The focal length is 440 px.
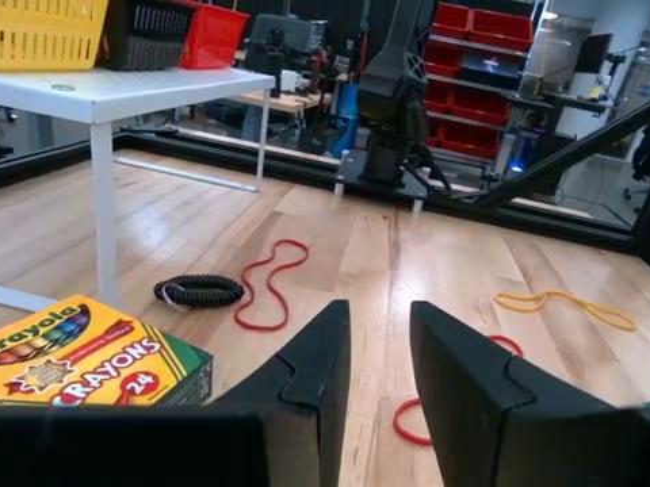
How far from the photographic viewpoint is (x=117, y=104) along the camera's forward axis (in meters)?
0.23

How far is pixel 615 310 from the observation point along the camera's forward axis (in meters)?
0.41

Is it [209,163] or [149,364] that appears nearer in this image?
[149,364]

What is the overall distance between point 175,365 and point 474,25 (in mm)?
4215

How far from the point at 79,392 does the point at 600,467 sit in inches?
8.05

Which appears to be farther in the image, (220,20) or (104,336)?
(220,20)

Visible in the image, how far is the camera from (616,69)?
11.122ft

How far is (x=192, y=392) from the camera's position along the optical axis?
21.6 centimetres

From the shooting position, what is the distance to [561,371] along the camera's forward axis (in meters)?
0.30

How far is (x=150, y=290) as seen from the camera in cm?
31.9

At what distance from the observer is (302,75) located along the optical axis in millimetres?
2183

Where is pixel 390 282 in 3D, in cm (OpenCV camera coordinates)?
(5.8, 3.4, 38.7)

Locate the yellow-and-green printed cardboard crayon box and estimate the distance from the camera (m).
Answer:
[67, 359], 0.208 m

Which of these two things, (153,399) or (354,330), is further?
(354,330)

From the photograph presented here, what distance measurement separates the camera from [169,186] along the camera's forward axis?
52.2 cm

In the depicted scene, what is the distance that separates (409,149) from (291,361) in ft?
1.78

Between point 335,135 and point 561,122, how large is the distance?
1.85 metres

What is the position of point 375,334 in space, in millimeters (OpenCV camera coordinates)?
(36, 65, 311)
